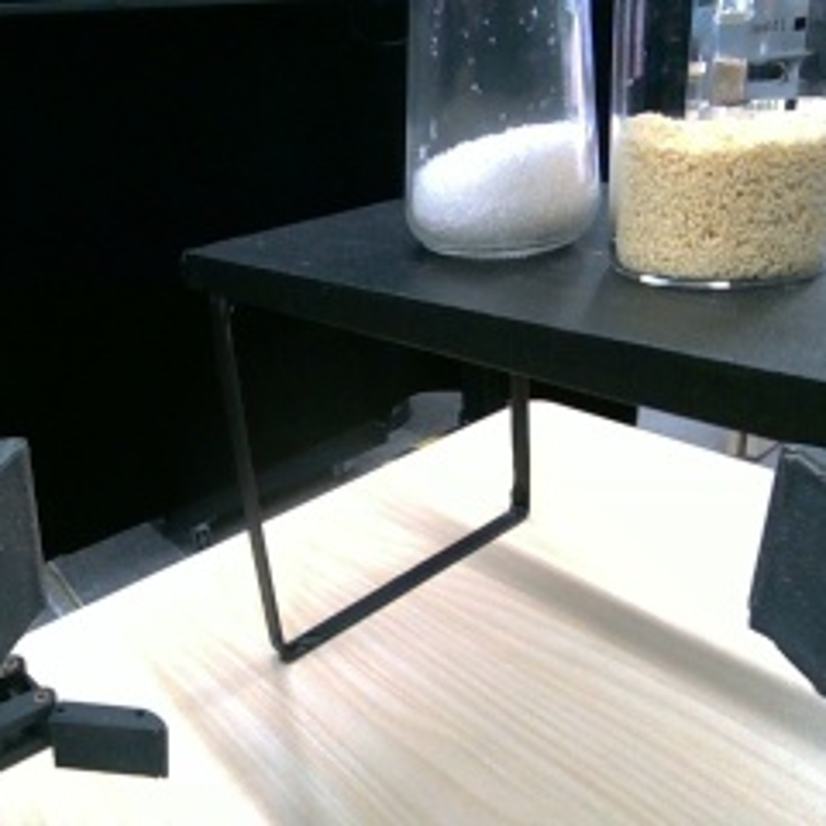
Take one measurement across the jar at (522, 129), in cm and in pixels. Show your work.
Physical size: about 5.9 cm
Opposite edges: (407, 129), (593, 129)
Apparent size = 593 - 407 = 186 px
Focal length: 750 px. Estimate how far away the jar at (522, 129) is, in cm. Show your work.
Distance from the camera = focal length * physical size / apparent size = 750 * 5.9 / 186 = 23.8 cm
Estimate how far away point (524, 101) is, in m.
0.229
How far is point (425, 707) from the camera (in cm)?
36.1
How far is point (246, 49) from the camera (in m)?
1.280
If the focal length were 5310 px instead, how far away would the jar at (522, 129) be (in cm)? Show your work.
Distance from the camera = focal length * physical size / apparent size = 5310 * 5.9 / 186 = 168.4 cm
